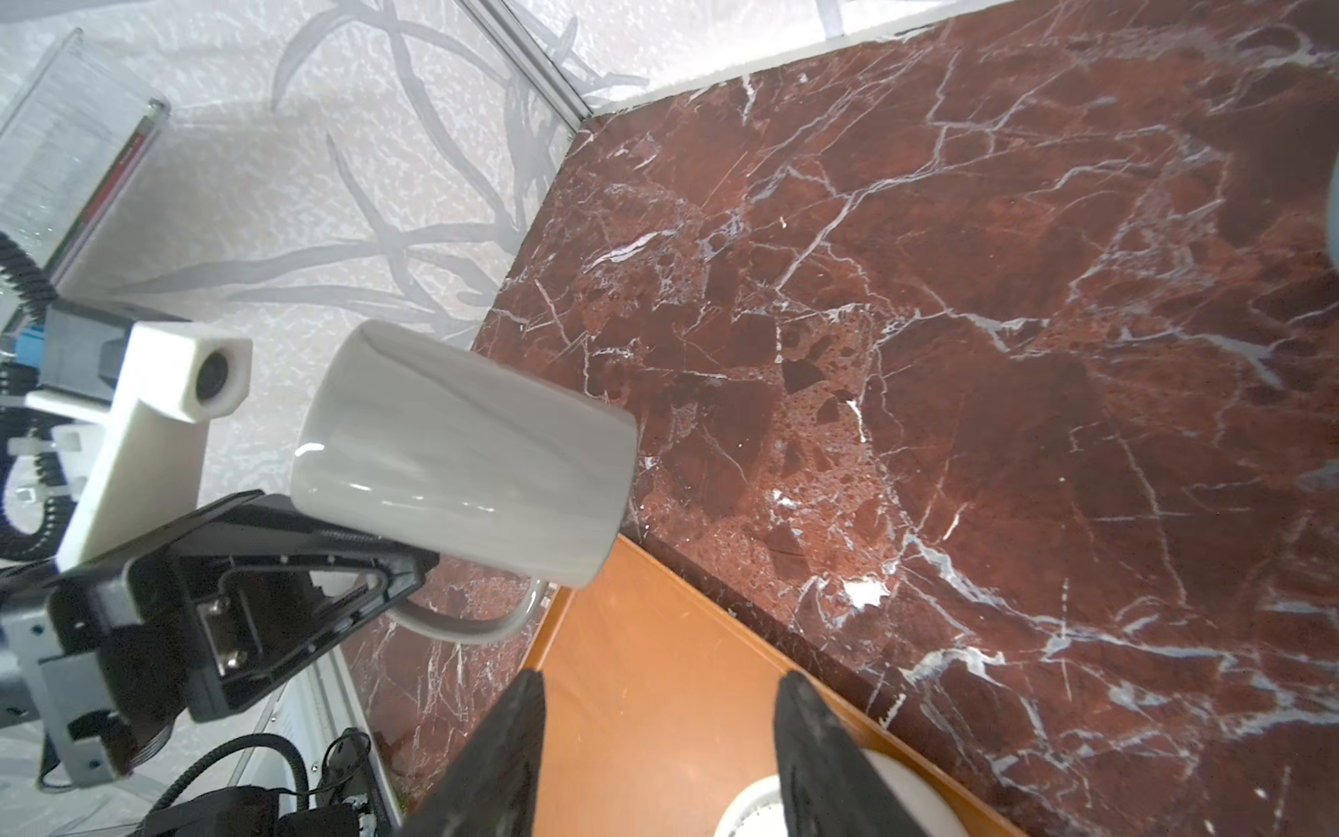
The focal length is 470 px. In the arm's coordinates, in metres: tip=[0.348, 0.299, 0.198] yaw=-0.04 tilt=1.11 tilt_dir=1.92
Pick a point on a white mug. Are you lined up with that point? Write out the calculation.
White mug: pixel (453, 457)
Spot straight below the gripper: (884, 694)
Gap right in the picture: about -0.086 m
Gap up in the picture: about 0.073 m
Picture right, in the arm's axes = (cos(yaw), sin(yaw)) = (cos(-0.04), sin(-0.04)) = (0.999, -0.040)
Picture up, in the arm's axes = (-sin(yaw), cos(yaw)) = (0.040, 0.999)
Move = gap right * picture right + gap up * picture up = -0.086 * (0.999, -0.040) + 0.073 * (0.040, 0.999) = (-0.083, 0.076) m
New position = tip + move = (0.348, 0.299) + (-0.083, 0.076) = (0.265, 0.375) m
Distance to move = sqrt((-0.083)^2 + 0.076^2) = 0.113 m
Lined up (within 0.02 m)? 0.113 >= 0.02, so no
